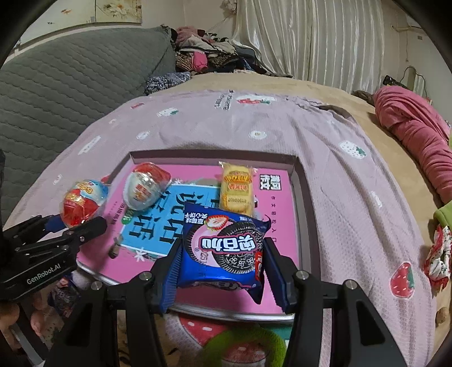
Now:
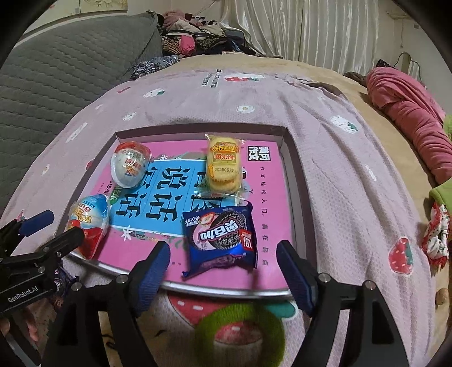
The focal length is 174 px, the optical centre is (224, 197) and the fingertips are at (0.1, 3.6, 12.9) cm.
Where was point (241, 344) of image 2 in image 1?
[246, 362]
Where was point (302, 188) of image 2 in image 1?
[310, 217]
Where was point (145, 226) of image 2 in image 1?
[158, 249]
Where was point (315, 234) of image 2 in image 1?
[320, 262]
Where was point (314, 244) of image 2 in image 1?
[319, 272]
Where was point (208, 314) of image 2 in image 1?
[217, 335]
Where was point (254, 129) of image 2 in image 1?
[266, 157]
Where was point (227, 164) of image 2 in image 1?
[240, 194]
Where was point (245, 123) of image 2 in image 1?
[258, 151]
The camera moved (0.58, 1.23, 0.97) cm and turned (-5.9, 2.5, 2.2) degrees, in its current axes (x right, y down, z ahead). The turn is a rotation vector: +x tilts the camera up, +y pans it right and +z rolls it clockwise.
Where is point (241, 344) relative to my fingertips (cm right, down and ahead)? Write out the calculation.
Same point in image 1: (246, 362)
Lens distortion: too large to triangulate
Depth by eye ≈ 10.8 cm
Right of the camera ≈ 1.5 cm
Down from the camera ≈ 12.6 cm
Offset = (right, down, depth) - fingertips = (1.5, 12.6, 10.8) - (0.1, 3.6, 12.9) = (1.4, 9.0, -2.1) cm
Between the fingers? no
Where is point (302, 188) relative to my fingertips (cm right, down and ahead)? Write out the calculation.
Same point in image 1: (310, 217)
Lens distortion: too large to triangulate
Depth by eye ≈ 17.8 cm
Right of the camera ≈ 8.6 cm
Down from the camera ≈ -1.0 cm
Offset = (right, down, depth) - fingertips = (8.6, -1.0, 17.8) - (0.1, 3.6, 12.9) = (8.5, -4.6, 4.9) cm
Between the fingers? no
